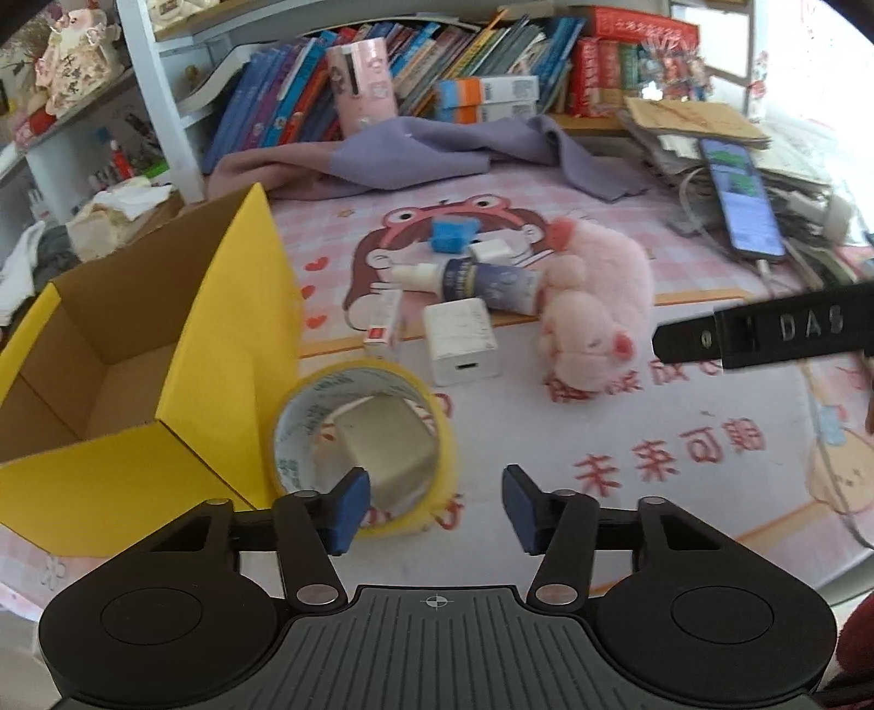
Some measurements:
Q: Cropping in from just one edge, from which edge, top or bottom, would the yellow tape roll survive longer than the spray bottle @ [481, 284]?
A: Top.
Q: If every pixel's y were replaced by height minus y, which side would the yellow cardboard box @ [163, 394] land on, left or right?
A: Left.
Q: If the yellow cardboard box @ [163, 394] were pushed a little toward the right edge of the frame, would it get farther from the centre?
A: No.
